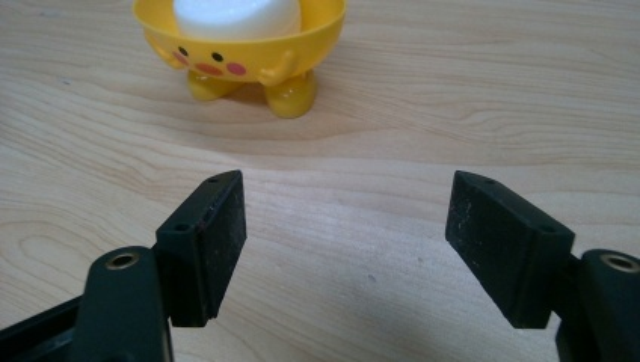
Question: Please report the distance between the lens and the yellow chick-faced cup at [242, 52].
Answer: 6.1 in

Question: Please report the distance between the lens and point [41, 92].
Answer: 9.7 in

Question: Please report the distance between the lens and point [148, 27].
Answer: 6.6 in

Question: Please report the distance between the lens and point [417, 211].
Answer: 6.1 in

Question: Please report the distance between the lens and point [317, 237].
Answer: 6.0 in

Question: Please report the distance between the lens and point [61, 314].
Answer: 2.4 in

